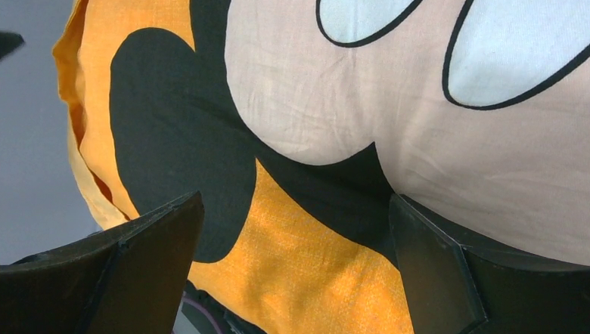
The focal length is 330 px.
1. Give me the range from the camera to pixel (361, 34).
Somewhere near 12.8 centimeters.
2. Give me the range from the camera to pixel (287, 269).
Somewhere near 17.0 centimeters.
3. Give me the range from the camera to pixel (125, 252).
Somewhere near 8.9 centimeters.
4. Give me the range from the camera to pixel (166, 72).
Somewhere near 20.2 centimeters.
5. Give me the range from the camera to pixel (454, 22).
Somewhere near 10.9 centimeters.
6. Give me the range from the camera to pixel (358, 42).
Somewhere near 12.9 centimeters.
